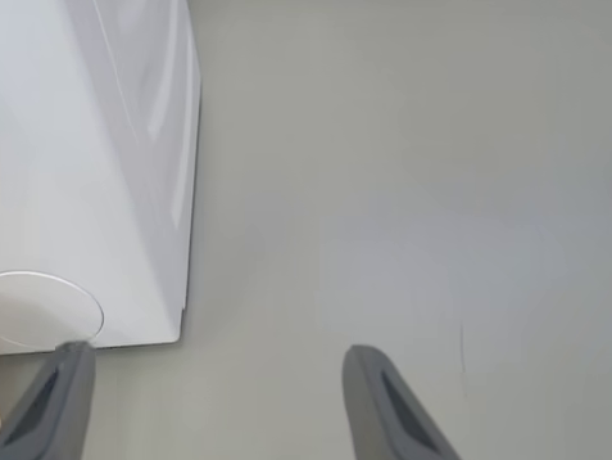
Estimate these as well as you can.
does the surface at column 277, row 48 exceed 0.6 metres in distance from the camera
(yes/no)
yes

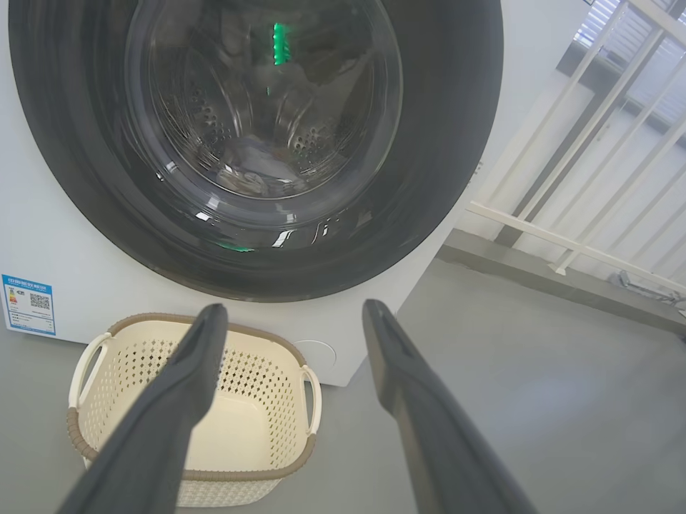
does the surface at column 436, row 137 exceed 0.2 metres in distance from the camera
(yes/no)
yes

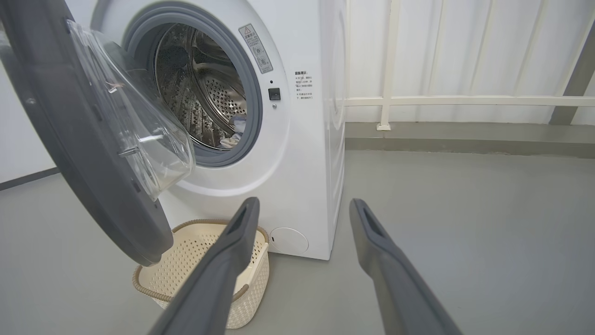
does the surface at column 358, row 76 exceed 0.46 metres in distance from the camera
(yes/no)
yes

